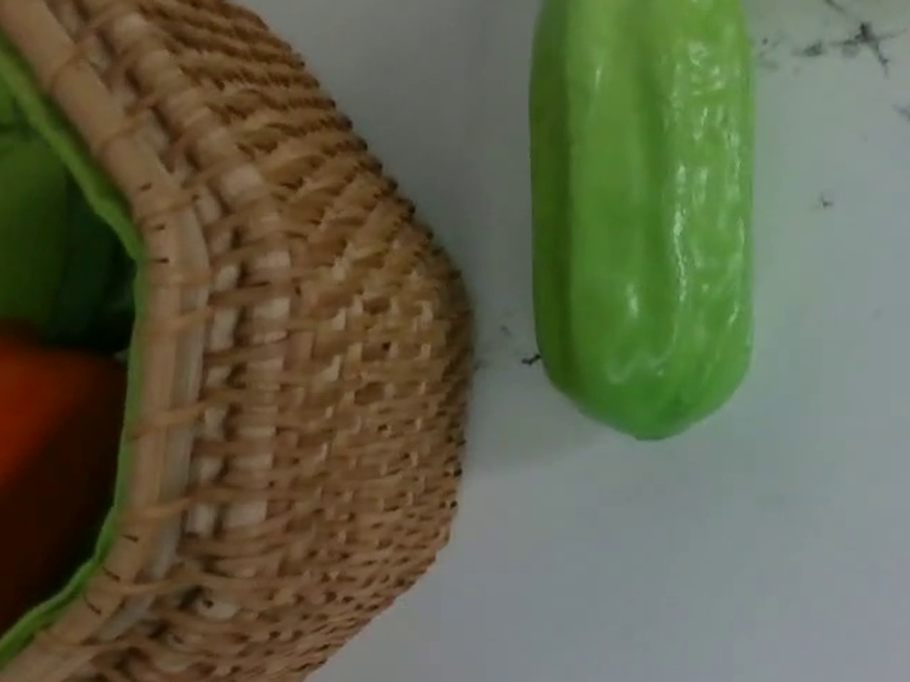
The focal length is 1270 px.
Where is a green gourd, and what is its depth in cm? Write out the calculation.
Pixel: (641, 45)
Edge pixels: (531, 169), (752, 169)
Size in pixels = 752 − 531 = 221 px
Physical size ≈ 4.4 cm
Depth = focal length × physical size ÷ size in pixels = 1270 × 4.4 ÷ 221 = 25.3 cm
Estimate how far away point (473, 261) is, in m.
0.30
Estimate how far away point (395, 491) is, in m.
0.24
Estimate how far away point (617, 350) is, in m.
0.24
